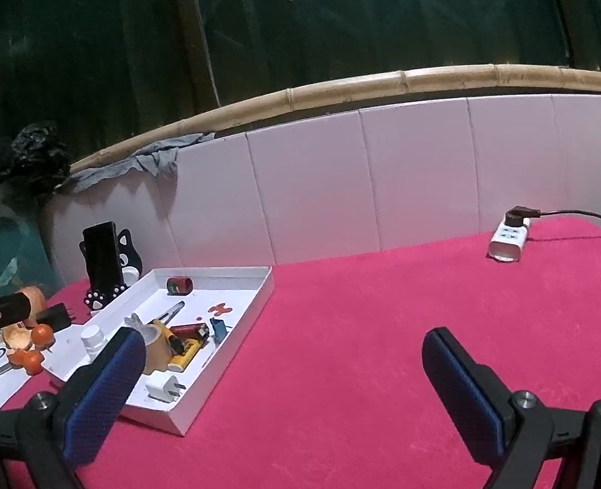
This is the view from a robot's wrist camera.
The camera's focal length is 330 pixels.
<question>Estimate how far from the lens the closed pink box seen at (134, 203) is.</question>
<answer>I don't see the closed pink box anywhere in the frame.</answer>
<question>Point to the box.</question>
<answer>(257, 299)</answer>
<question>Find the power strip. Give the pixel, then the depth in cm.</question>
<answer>(509, 240), 44 centimeters</answer>
